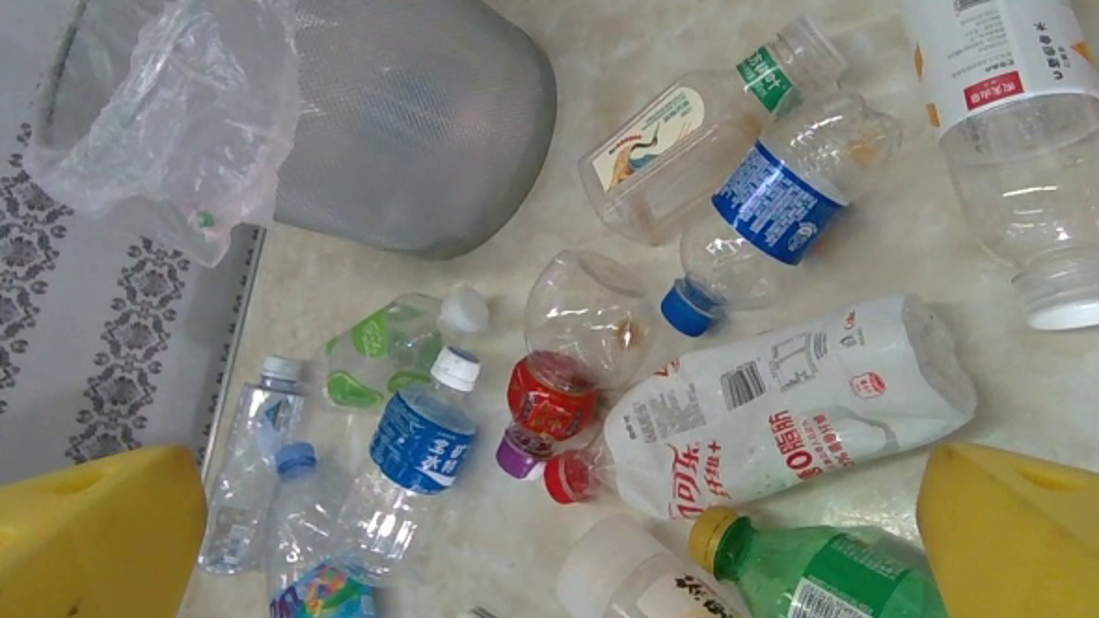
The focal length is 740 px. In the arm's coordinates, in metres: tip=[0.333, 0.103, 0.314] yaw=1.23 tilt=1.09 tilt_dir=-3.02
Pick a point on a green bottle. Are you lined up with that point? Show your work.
Green bottle: pixel (814, 583)
Where the gripper would land if lowered vertically: (1033, 539)
Error right in the image ≈ -0.072 m
Error up in the image ≈ -0.015 m
Image right, in the arm's axes = (cos(yaw), sin(yaw)) = (cos(1.23), sin(1.23)) = (0.334, 0.942)
Image up, in the arm's axes = (-sin(yaw), cos(yaw)) = (-0.942, 0.334)
Move = error right × image right + error up × image up = -0.072 × (0.334, 0.942) + (-0.015) × (-0.942, 0.334) = (-0.010, -0.073) m
Goal = tip + move = (0.333, 0.103) + (-0.010, -0.073) = (0.323, 0.030) m
Length of the move = √((-0.010)² + (-0.073)²) = 0.074 m
Lined up (within 0.02 m)? 0.074 ≥ 0.02, so no
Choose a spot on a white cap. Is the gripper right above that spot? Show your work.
White cap: pixel (617, 546)
Where the gripper would land if lowered vertically: (1033, 539)
Error right in the image ≈ -0.180 m
Error up in the image ≈ 0.001 m
Image right, in the arm's axes = (cos(yaw), sin(yaw)) = (cos(1.23), sin(1.23)) = (0.334, 0.942)
Image up, in the arm's axes = (-sin(yaw), cos(yaw)) = (-0.942, 0.334)
Move = error right × image right + error up × image up = -0.180 × (0.334, 0.942) + 0.001 × (-0.942, 0.334) = (-0.061, -0.169) m
Goal = tip + move = (0.333, 0.103) + (-0.061, -0.169) = (0.272, -0.066) m
Length of the move = √((-0.061)² + (-0.169)²) = 0.180 m
Lined up (within 0.02 m)? 0.180 ≥ 0.02, so no
